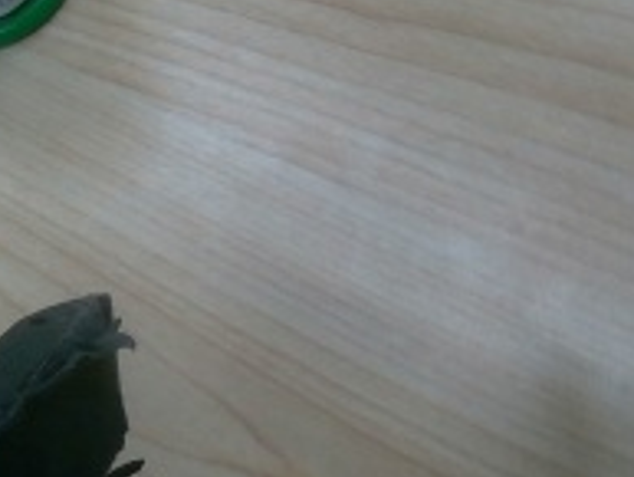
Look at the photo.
The spot at pixel 349,54 is at a depth of 13.5 cm.
The picture puts the spot at pixel 228,34 at a depth of 13.7 cm.
The straight-line distance between the spot at pixel 254,327 and the spot at pixel 267,376 is 0.9 cm.
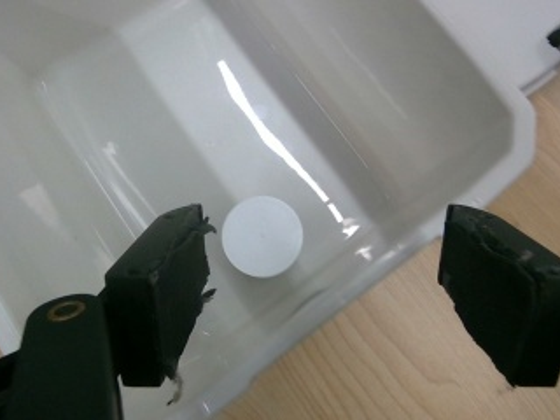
The spot at pixel 329,235 is at a depth of 24.0 cm.
The picture puts the spot at pixel 118,72 at a depth of 26.3 cm.
The straight-line distance between the spot at pixel 118,72 and the spot at pixel 429,305 is 25.6 cm.
